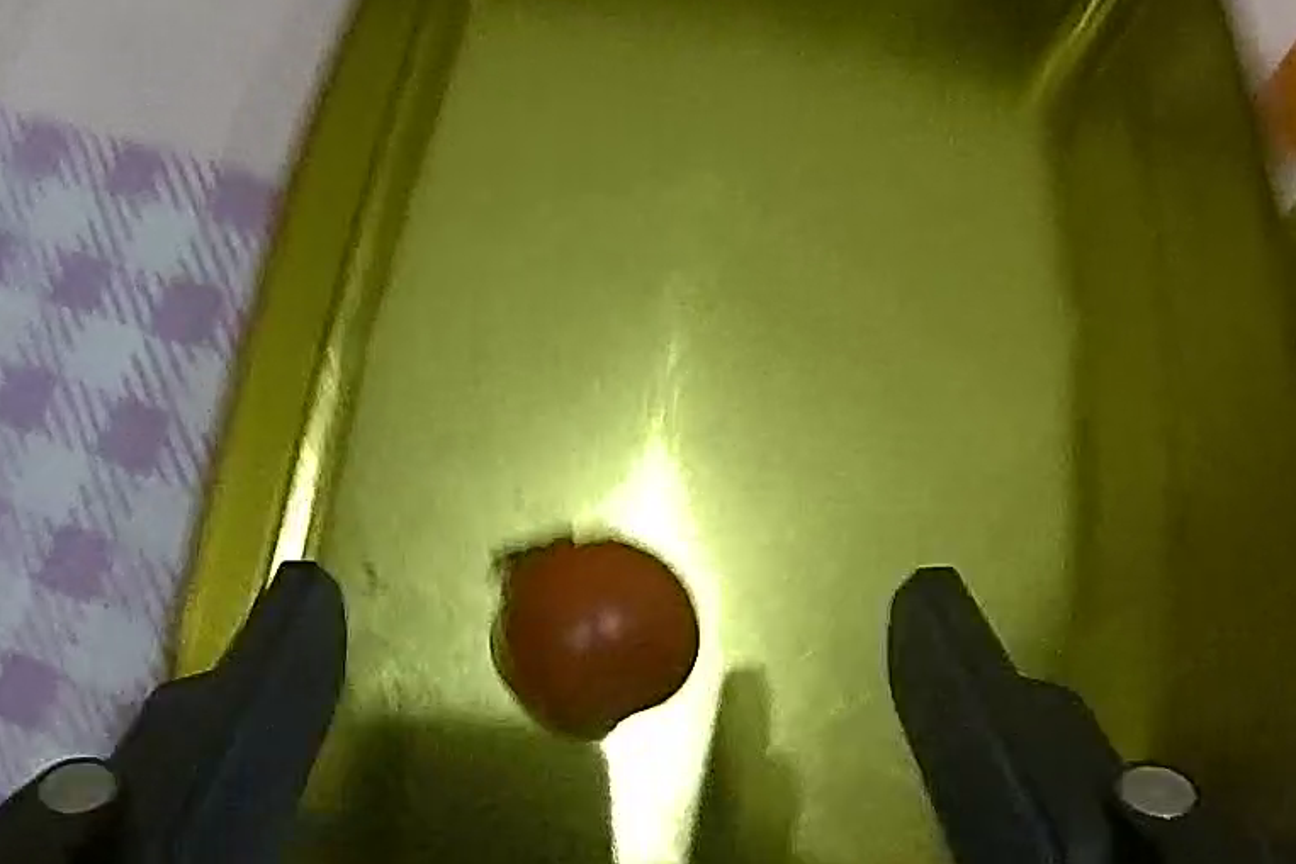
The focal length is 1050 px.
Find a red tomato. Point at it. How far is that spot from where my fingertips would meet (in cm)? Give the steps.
Where the fingertips would meet: pixel (608, 576), depth ≈ 13.1 cm
Red tomato: pixel (602, 639), depth ≈ 15.2 cm
Ahead = object depth − fingertip depth = 15.2 − 13.1 = 2.1 cm
Right of the fingertips ≈ -0.1 cm
Down from the fingertips ≈ 1.6 cm
Total distance = √(ahead² + right² + down²) = √(2.1² + (-0.1)² + 1.6²) = 2.6 cm
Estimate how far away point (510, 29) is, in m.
0.22
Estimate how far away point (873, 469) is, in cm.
18.9
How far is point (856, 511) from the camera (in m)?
0.19
